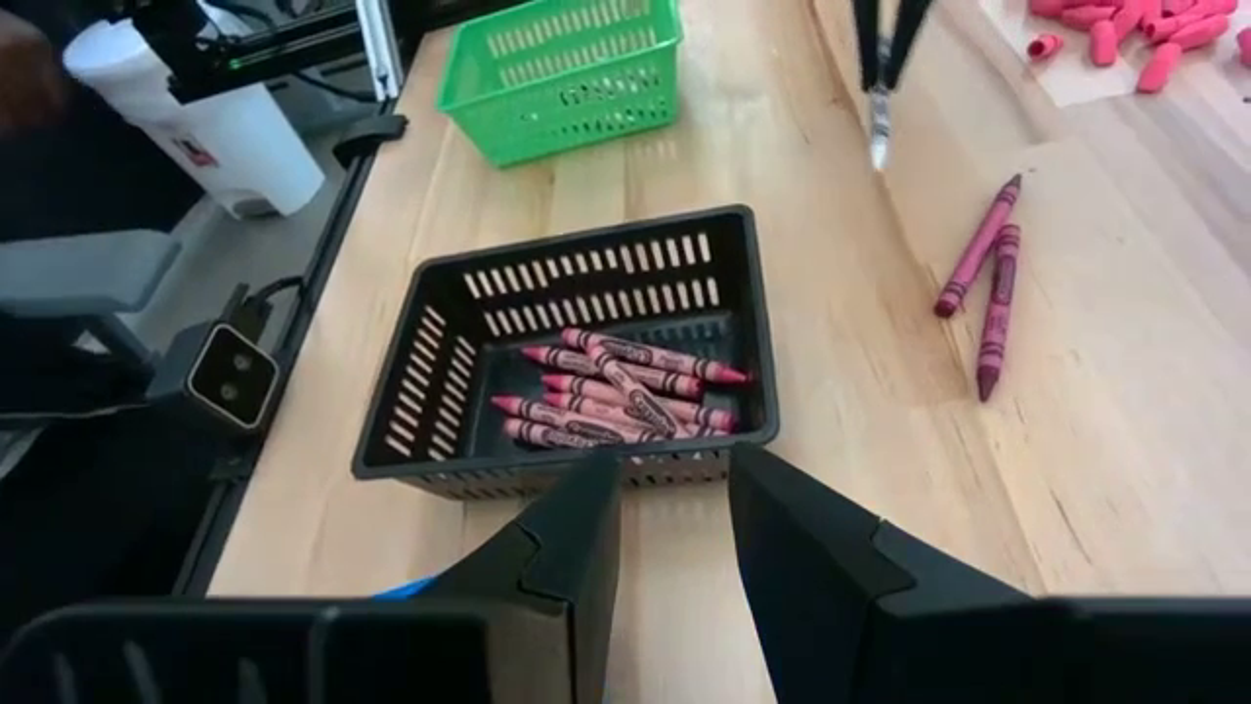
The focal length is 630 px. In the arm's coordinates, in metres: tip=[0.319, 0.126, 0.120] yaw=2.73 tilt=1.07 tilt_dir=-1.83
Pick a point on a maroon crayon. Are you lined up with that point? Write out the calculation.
Maroon crayon: at (992, 351)
Going straight down, the gripper lands at: (759, 656)
Offset right in the image: about 0.104 m
Offset up in the image: about 0.102 m
Image right, in the arm's axes = (cos(yaw), sin(yaw)) = (cos(2.73), sin(2.73)) = (-0.916, 0.400)
Image up, in the arm's axes = (-sin(yaw), cos(yaw)) = (-0.400, -0.916)
Move = offset right * image right + offset up * image up = 0.104 * (-0.916, 0.400) + 0.102 * (-0.400, -0.916) = (-0.136, -0.052) m
Goal = tip + move = (0.319, 0.126) + (-0.136, -0.052) = (0.183, 0.074) m
Length of the move = sqrt((-0.136)^2 + (-0.052)^2) = 0.146 m
Lined up (within 0.02 m)? 0.146 >= 0.02, so no
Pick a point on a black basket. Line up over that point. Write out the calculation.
Black basket: at (653, 282)
Going straight down, the gripper lands at: (759, 656)
Offset right in the image: about -0.025 m
Offset up in the image: about 0.154 m
Image right, in the arm's axes = (cos(yaw), sin(yaw)) = (cos(2.73), sin(2.73)) = (-0.916, 0.400)
Image up, in the arm's axes = (-sin(yaw), cos(yaw)) = (-0.400, -0.916)
Move = offset right * image right + offset up * image up = -0.025 * (-0.916, 0.400) + 0.154 * (-0.400, -0.916) = (-0.039, -0.151) m
Goal = tip + move = (0.319, 0.126) + (-0.039, -0.151) = (0.280, -0.025) m
Length of the move = sqrt((-0.039)^2 + (-0.151)^2) = 0.156 m
Lined up already (within 0.02 m)? 0.156 >= 0.02, so no
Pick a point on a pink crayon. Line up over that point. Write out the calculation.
Pink crayon: at (1001, 208)
Going straight down, the gripper lands at: (759, 656)
Offset right in the image: about 0.134 m
Offset up in the image: about 0.178 m
Image right, in the arm's axes = (cos(yaw), sin(yaw)) = (cos(2.73), sin(2.73)) = (-0.916, 0.400)
Image up, in the arm's axes = (-sin(yaw), cos(yaw)) = (-0.400, -0.916)
Move = offset right * image right + offset up * image up = 0.134 * (-0.916, 0.400) + 0.178 * (-0.400, -0.916) = (-0.194, -0.109) m
Goal = tip + move = (0.319, 0.126) + (-0.194, -0.109) = (0.125, 0.017) m
Length of the move = sqrt((-0.194)^2 + (-0.109)^2) = 0.223 m
Lined up already (within 0.02 m)? 0.223 >= 0.02, so no
